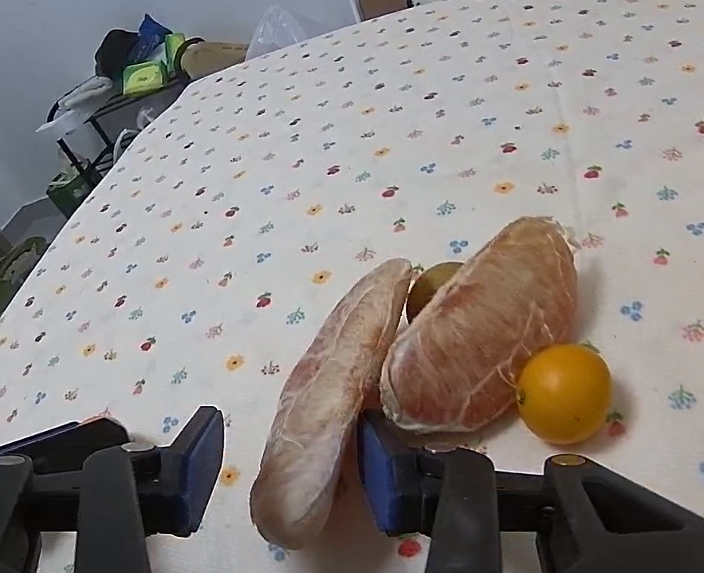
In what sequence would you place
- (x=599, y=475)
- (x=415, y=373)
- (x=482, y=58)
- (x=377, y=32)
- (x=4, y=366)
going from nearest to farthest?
(x=599, y=475) < (x=415, y=373) < (x=4, y=366) < (x=482, y=58) < (x=377, y=32)

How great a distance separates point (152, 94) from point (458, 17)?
1506 mm

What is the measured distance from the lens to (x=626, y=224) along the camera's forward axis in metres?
0.190

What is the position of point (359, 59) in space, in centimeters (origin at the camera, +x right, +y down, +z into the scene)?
(0.7, -15.4, 38.7)

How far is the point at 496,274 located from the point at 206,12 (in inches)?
70.55

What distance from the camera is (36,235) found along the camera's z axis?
237.5 centimetres

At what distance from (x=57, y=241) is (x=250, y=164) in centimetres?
14.9

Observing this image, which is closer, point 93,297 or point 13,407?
point 13,407

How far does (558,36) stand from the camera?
0.307m

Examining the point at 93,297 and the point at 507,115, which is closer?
the point at 507,115

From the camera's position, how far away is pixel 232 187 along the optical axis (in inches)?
12.52

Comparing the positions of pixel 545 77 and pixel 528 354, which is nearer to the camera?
pixel 528 354

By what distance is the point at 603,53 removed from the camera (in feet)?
0.910

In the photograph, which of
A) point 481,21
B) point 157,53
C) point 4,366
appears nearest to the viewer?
point 4,366

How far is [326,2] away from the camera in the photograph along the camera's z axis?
1587 mm

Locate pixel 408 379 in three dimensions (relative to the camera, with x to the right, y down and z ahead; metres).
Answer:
(0.014, 0.023, 0.147)

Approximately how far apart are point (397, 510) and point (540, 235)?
0.094 m

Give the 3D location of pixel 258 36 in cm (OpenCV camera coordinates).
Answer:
(-23.6, -66.0, 146.4)

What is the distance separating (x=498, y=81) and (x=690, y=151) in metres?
0.120

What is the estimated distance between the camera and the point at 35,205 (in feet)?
7.964

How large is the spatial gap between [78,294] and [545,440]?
255mm

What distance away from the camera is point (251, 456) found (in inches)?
7.11

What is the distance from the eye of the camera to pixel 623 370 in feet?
0.500
